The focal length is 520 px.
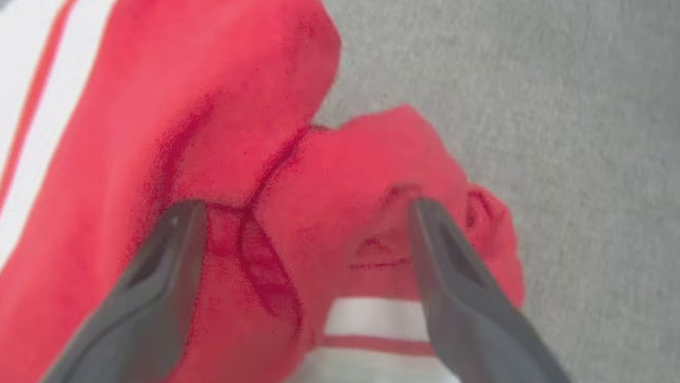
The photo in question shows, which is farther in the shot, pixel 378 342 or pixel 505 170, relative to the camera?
pixel 505 170

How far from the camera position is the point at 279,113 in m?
0.10

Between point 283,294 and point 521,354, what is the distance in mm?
50

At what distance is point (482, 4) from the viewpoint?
0.24 metres

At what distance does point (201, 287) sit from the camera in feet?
0.32

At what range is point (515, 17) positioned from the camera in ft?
0.79

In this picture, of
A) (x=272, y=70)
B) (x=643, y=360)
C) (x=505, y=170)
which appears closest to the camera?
(x=272, y=70)

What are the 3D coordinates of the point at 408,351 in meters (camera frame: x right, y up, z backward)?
(0.017, -0.041, -0.135)

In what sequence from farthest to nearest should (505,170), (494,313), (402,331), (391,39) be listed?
(391,39), (505,170), (402,331), (494,313)

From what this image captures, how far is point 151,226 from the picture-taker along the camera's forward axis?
0.310ft

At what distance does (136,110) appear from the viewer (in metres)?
0.10

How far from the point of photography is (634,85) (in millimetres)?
223

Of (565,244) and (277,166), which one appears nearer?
(277,166)

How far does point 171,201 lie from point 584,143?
6.79 inches

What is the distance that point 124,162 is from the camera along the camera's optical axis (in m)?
0.10

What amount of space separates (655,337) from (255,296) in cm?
14.5

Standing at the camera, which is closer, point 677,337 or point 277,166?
point 277,166

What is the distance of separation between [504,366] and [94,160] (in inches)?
3.37

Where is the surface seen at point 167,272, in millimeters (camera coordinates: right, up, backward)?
(-27, -13, -80)

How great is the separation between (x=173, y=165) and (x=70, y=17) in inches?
1.98

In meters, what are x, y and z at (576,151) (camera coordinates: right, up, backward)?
(0.093, 0.016, -0.207)

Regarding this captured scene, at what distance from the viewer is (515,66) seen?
22.5cm
